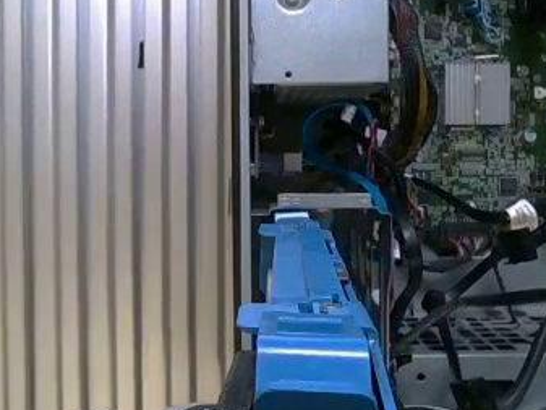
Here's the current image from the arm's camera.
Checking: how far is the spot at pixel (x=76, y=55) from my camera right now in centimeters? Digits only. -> 44.8
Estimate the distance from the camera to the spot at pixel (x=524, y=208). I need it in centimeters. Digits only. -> 31.7
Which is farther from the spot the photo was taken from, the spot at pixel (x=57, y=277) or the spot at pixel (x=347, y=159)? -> spot at pixel (x=57, y=277)
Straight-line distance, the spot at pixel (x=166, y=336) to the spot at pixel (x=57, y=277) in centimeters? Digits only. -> 8.9
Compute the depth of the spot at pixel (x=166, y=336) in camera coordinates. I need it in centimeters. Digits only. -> 46.3
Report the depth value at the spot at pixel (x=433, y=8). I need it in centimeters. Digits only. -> 42.8
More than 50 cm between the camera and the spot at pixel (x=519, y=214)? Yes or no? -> no
